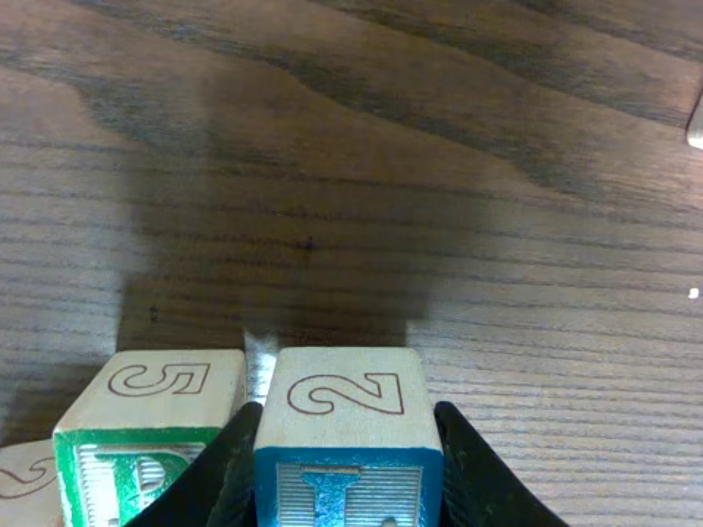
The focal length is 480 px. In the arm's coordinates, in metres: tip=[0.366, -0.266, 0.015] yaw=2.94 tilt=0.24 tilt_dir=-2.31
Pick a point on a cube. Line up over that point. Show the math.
Cube: pixel (161, 400)
Spot straight below the gripper: (333, 432)
Error right in the image ~ -0.033 m
Error up in the image ~ 0.008 m
Image right, in the arm's axes = (cos(yaw), sin(yaw)) = (cos(2.94), sin(2.94)) = (-0.980, 0.200)
Image up, in the arm's axes = (-sin(yaw), cos(yaw)) = (-0.200, -0.980)
Move = error right * image right + error up * image up = -0.033 * (-0.980, 0.200) + 0.008 * (-0.200, -0.980) = (0.031, -0.014) m
Target = tip + move = (0.366, -0.266) + (0.031, -0.014) = (0.397, -0.280) m
Length of the move = sqrt(0.031**2 + (-0.014)**2) = 0.034 m
Lined up to begin with (within 0.02 m)? 0.034 >= 0.02, so no
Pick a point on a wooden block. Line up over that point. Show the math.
Wooden block: pixel (346, 445)
Spot straight below the gripper: (333, 432)
Error right in the image ~ 0.000 m
Error up in the image ~ 0.011 m, after correcting for the viewing angle (in raw pixels, the point is below the landing spot)
Image right, in the arm's axes = (cos(yaw), sin(yaw)) = (cos(2.94), sin(2.94)) = (-0.980, 0.200)
Image up, in the arm's axes = (-sin(yaw), cos(yaw)) = (-0.200, -0.980)
Move = error right * image right + error up * image up = 0.000 * (-0.980, 0.200) + 0.011 * (-0.200, -0.980) = (-0.002, -0.011) m
Target = tip + move = (0.366, -0.266) + (-0.002, -0.011) = (0.364, -0.277) m
Length of the move = sqrt((-0.002)**2 + (-0.011)**2) = 0.011 m
Lined up to begin with (within 0.02 m)? 0.011 < 0.02, so yes
